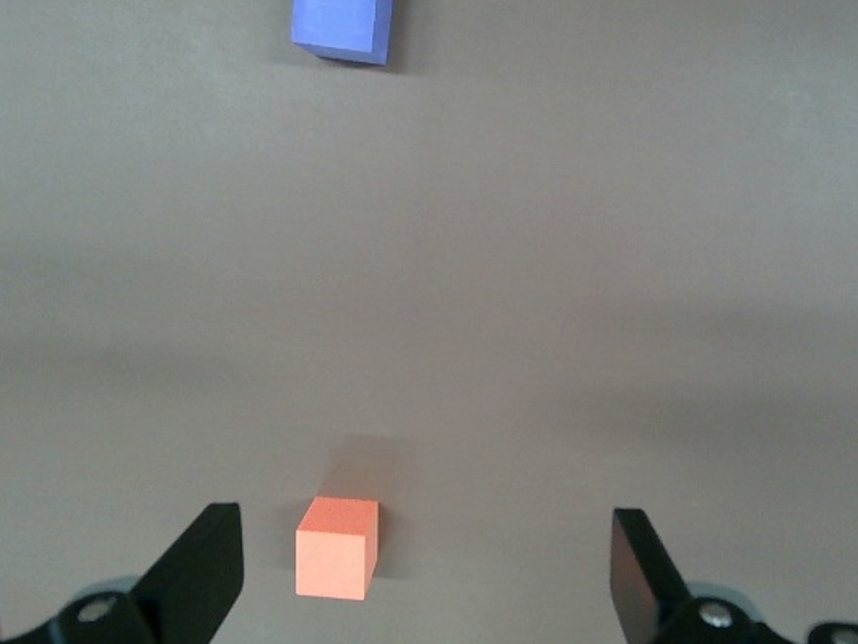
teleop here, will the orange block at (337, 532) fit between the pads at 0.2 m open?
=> yes
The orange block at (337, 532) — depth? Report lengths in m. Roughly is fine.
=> Close to 0.54 m.
